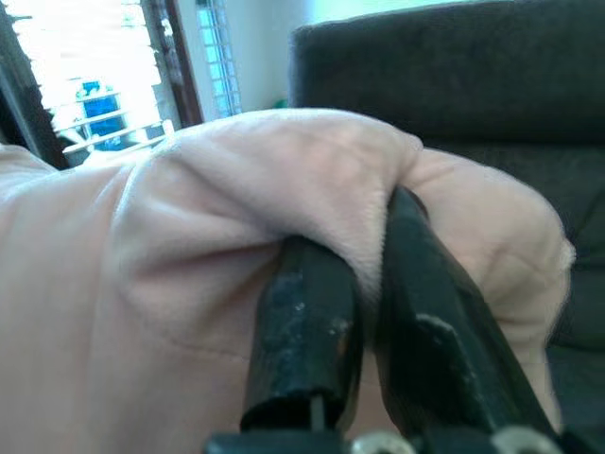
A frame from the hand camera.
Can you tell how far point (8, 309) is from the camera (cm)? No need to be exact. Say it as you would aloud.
eleven centimetres
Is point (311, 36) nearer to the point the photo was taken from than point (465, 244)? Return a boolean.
false
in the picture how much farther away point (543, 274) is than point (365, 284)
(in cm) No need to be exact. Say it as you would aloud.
three centimetres
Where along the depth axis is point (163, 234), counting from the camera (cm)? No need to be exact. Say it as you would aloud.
eight centimetres
